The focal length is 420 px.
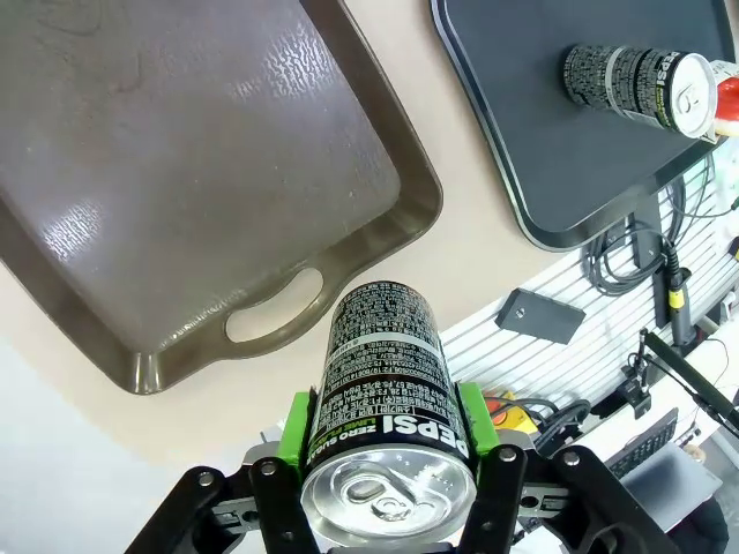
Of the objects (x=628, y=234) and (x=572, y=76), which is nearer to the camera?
(x=572, y=76)

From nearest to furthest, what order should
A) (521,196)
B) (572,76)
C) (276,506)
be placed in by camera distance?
(276,506) → (572,76) → (521,196)

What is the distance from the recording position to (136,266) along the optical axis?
0.265 m

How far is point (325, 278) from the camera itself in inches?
11.55

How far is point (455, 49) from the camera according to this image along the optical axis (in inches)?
9.48

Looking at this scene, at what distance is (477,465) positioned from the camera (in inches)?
4.32

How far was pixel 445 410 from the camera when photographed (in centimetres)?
11.5

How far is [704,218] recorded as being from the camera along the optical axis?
60.7 cm

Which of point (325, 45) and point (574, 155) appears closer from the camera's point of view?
point (325, 45)

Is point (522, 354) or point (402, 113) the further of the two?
point (522, 354)

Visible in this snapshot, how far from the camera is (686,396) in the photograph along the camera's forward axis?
0.820 m

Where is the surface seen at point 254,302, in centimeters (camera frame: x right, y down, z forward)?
(-9.2, 0.3, 30.1)

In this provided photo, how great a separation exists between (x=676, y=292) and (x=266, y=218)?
2.354 feet

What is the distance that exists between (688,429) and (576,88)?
1197 millimetres

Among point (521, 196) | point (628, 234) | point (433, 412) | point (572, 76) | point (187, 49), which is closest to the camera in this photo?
point (433, 412)

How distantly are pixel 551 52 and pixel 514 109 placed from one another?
2.22 inches

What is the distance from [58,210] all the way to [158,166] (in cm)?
8.5

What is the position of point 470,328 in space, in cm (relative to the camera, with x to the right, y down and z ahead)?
(13.0, 4.2, 57.4)

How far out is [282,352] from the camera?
0.335 m

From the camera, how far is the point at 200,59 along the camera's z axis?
20.8 centimetres

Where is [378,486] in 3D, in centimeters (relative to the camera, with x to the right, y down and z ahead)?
(0.0, 4.9, 10.1)

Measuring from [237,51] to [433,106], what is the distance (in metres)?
0.134

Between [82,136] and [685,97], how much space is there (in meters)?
0.370
